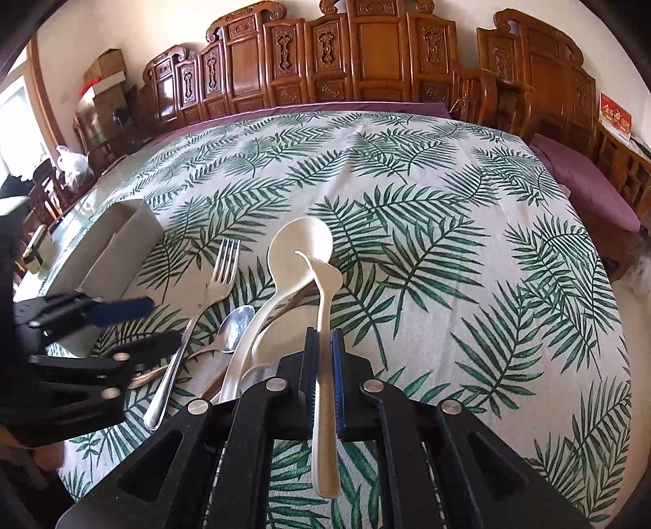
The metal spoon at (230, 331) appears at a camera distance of 0.177 meters.
